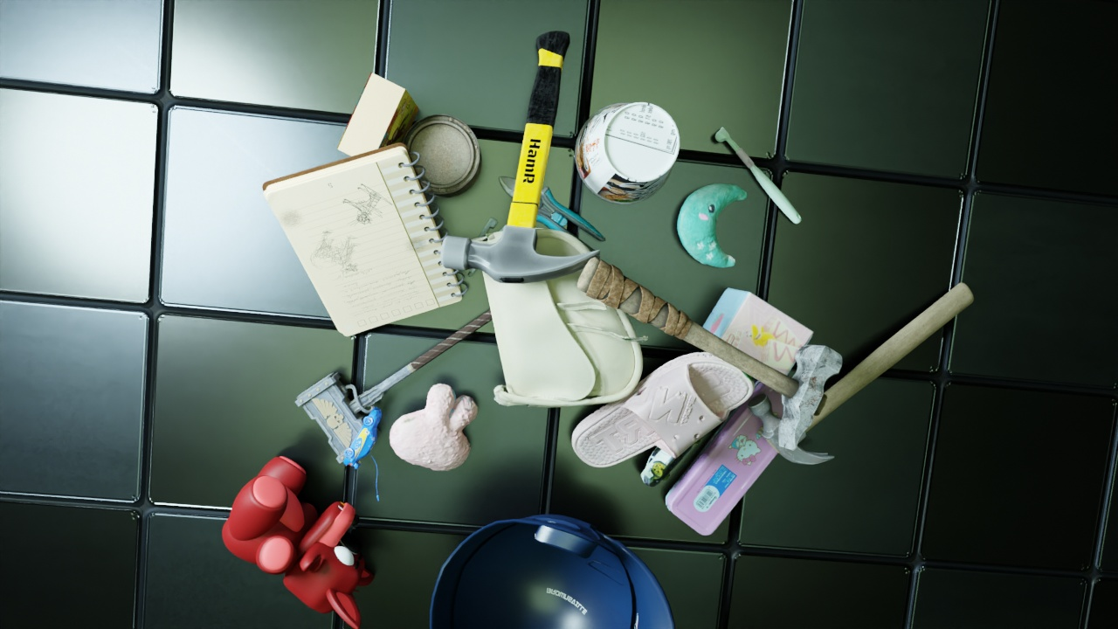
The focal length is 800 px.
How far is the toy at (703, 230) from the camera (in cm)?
99.3
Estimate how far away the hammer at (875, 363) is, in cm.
101.0
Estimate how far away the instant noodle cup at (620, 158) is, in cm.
93.1
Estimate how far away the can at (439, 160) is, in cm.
94.2
